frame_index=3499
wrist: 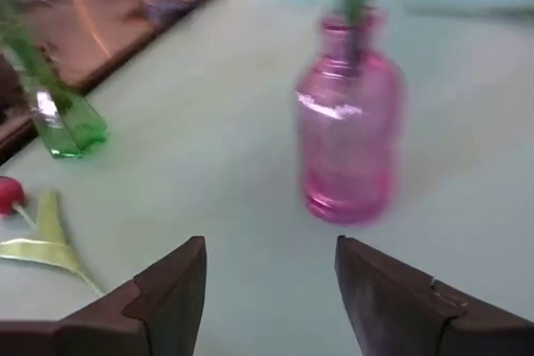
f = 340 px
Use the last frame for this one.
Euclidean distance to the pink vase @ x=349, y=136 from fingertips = 10.4 cm
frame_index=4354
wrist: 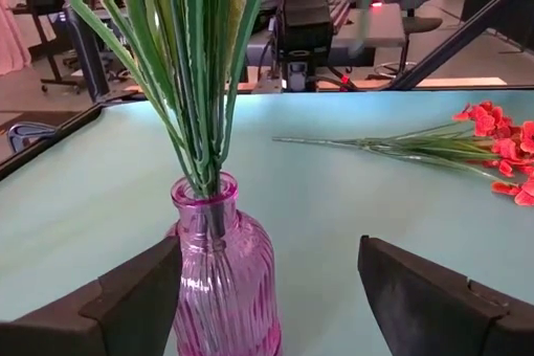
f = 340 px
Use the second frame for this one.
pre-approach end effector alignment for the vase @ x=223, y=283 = Left 1.9 cm, down 3.7 cm
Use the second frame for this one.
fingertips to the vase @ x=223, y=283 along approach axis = 3.5 cm
